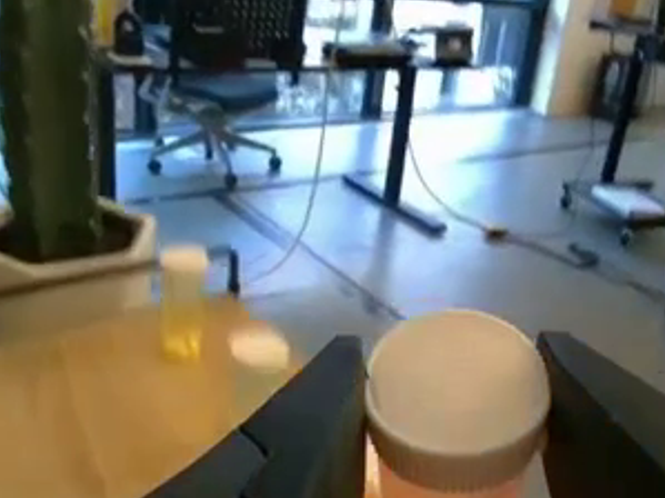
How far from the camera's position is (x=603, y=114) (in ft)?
18.720

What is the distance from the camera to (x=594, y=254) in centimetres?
322.6

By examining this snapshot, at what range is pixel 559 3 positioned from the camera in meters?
5.012

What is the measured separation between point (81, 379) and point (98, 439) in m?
0.051

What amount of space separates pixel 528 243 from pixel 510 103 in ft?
8.134

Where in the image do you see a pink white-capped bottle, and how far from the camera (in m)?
(445, 474), 0.092 m

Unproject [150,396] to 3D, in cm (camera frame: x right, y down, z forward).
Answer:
(-9.5, 7.8, 38.9)

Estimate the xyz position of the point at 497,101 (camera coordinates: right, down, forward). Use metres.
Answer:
(1.255, -1.120, 5.372)

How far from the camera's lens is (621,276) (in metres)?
3.027

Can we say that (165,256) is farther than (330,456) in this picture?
Yes

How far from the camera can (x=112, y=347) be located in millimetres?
428

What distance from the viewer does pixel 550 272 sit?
118.56 inches

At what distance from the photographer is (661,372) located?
7.719 ft

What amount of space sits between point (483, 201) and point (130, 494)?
3569 millimetres

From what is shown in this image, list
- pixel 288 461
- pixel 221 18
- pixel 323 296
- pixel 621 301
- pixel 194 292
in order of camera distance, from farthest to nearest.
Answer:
pixel 621 301 > pixel 323 296 > pixel 221 18 > pixel 194 292 > pixel 288 461

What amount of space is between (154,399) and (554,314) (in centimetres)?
247.6

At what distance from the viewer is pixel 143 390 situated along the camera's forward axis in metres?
0.394

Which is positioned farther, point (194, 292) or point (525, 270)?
point (525, 270)
